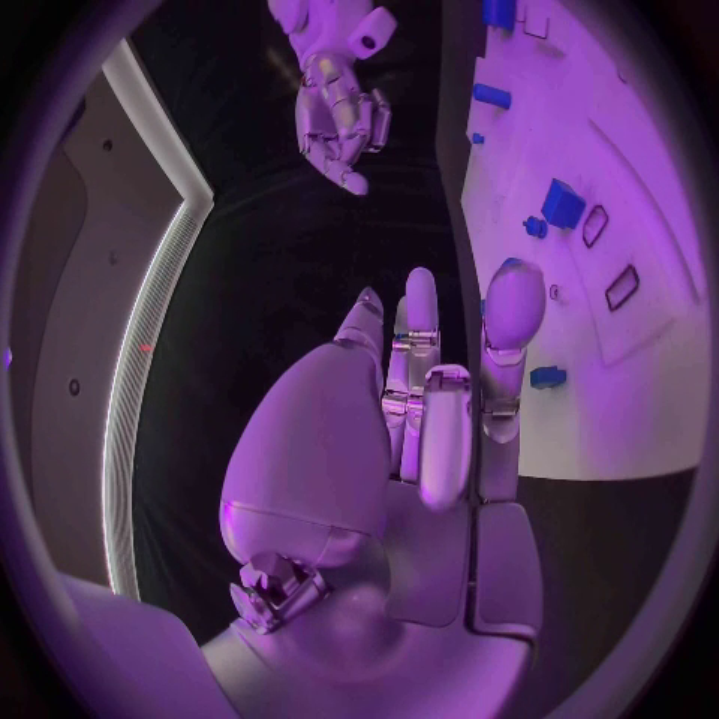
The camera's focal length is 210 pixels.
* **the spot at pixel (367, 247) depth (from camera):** 72 centimeters
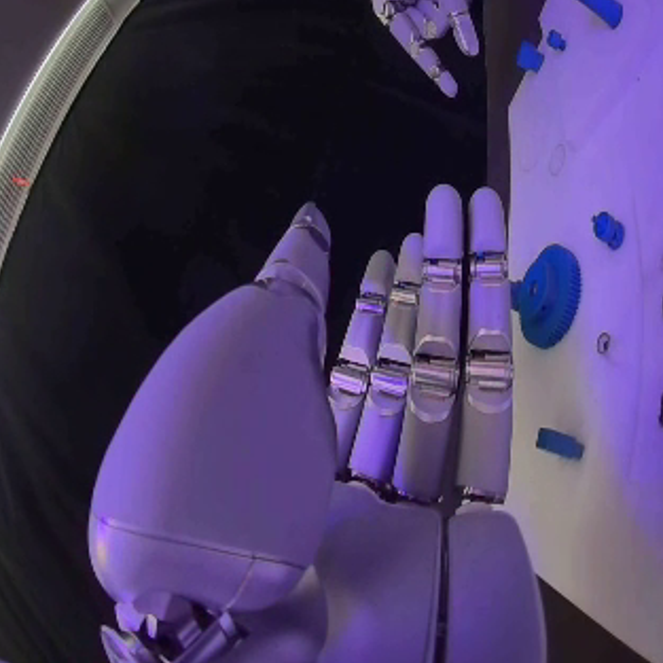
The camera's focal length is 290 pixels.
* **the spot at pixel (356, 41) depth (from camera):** 69 centimeters
